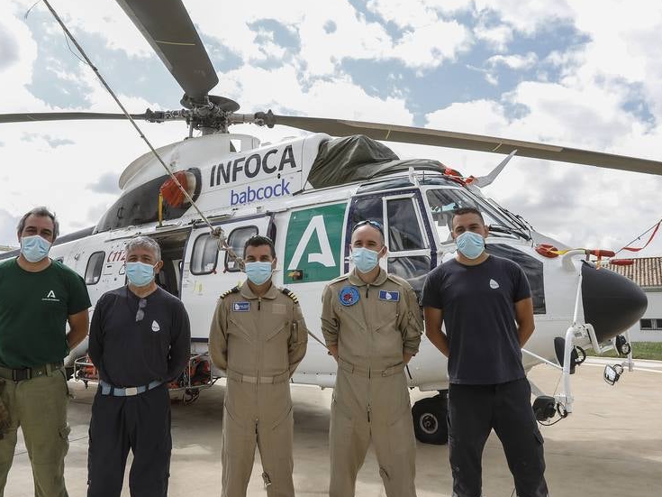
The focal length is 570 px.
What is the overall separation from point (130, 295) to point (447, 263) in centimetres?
204

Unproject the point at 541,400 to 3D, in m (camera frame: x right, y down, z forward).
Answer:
(1.62, 1.17, 4.64)

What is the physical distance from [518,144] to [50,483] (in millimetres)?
6122

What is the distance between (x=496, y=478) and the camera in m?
5.14

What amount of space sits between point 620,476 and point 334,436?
3.16 m

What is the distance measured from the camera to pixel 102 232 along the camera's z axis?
29.1 feet

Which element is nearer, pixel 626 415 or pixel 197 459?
pixel 197 459

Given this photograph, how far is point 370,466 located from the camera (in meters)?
5.54

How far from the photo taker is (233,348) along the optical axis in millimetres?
3548

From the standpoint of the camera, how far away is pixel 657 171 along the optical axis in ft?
24.2

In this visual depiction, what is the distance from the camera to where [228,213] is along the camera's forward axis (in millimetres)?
7173

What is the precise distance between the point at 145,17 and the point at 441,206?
11.2ft

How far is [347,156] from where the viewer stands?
6456 mm

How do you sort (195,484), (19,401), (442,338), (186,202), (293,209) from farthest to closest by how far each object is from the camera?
1. (186,202)
2. (293,209)
3. (195,484)
4. (442,338)
5. (19,401)

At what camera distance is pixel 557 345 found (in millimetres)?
5378

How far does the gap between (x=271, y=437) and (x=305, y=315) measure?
2.47m

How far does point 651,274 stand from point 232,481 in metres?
38.5

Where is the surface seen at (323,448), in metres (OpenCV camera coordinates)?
(-0.10, 2.08, 6.05)

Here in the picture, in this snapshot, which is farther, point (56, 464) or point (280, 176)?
point (280, 176)

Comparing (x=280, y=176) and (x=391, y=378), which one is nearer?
(x=391, y=378)

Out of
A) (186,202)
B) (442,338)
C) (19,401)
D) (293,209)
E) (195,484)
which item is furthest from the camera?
(186,202)

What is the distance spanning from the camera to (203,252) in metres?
7.20

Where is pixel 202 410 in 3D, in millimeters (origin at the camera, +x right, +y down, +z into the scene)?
(-1936, 2402, 8401)
